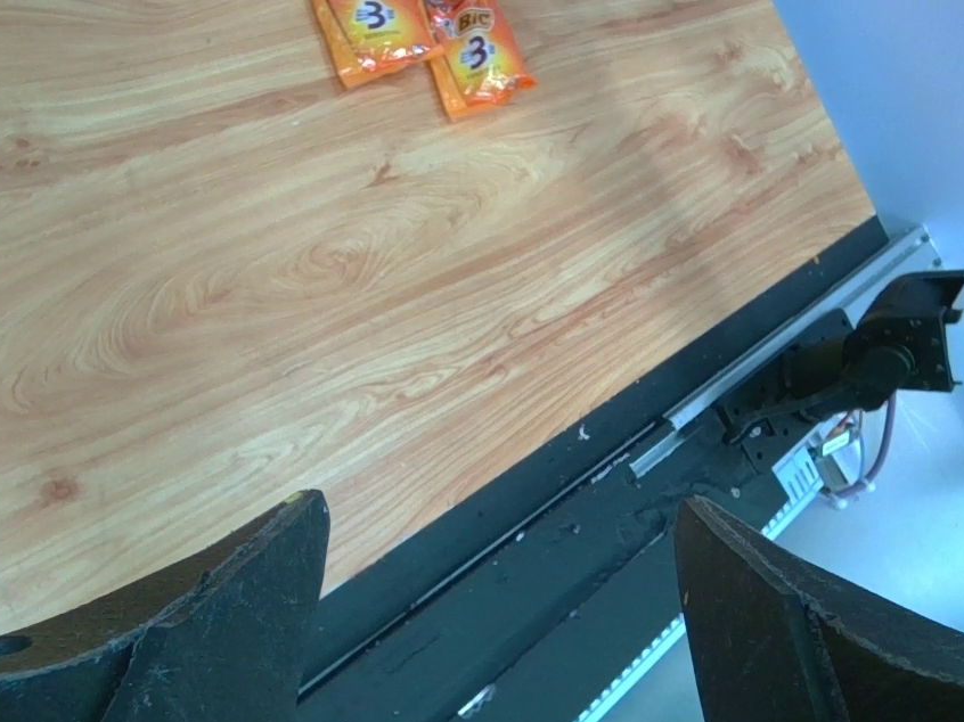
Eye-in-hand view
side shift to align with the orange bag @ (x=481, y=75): 0.8 inches to the left
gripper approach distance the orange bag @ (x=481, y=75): 16.5 inches
